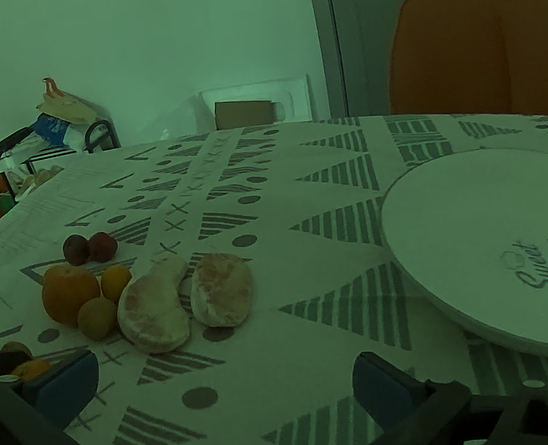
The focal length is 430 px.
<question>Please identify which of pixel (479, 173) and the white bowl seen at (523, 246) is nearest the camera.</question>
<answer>the white bowl seen at (523, 246)</answer>
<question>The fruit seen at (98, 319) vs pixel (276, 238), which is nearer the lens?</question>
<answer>the fruit seen at (98, 319)</answer>
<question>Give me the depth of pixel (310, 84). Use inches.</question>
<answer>approx. 65.8 inches</answer>
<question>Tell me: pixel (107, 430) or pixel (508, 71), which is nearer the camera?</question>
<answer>pixel (107, 430)</answer>
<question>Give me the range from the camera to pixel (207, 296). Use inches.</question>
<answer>approx. 9.6 inches</answer>
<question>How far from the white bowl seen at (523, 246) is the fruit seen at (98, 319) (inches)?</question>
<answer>approx. 10.9 inches</answer>
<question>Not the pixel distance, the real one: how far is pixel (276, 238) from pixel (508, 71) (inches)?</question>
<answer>approx. 24.6 inches</answer>
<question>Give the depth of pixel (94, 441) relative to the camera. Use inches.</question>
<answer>approx. 7.1 inches</answer>
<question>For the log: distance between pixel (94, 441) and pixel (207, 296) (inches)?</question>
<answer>approx. 4.1 inches</answer>
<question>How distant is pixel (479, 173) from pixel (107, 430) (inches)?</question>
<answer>approx. 11.7 inches</answer>
